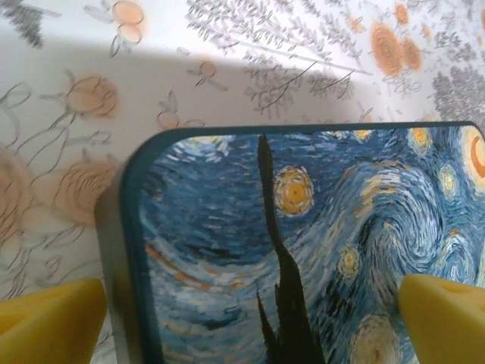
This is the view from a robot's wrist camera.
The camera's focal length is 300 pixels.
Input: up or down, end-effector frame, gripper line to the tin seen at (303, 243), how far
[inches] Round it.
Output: up 1 inch
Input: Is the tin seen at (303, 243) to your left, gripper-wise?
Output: no
